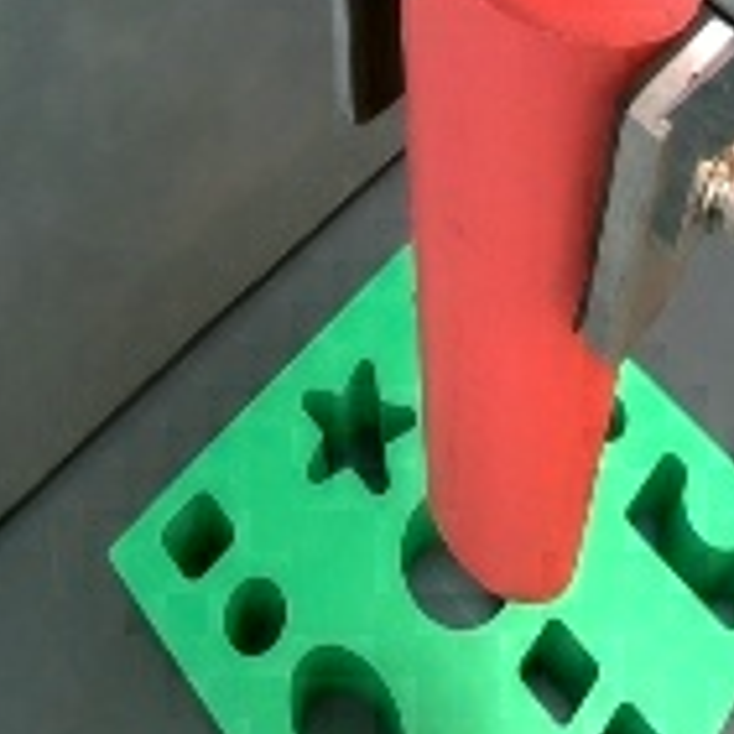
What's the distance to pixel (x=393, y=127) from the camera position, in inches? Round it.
21 inches.
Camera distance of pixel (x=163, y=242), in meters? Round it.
It's about 0.46 meters away.
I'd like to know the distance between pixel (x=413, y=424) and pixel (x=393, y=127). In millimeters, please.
approx 184 millimeters
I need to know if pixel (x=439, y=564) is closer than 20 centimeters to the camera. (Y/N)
N
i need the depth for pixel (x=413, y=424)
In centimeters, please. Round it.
It's about 40 centimeters away.
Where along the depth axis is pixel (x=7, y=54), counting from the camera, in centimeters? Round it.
It's about 41 centimeters away.
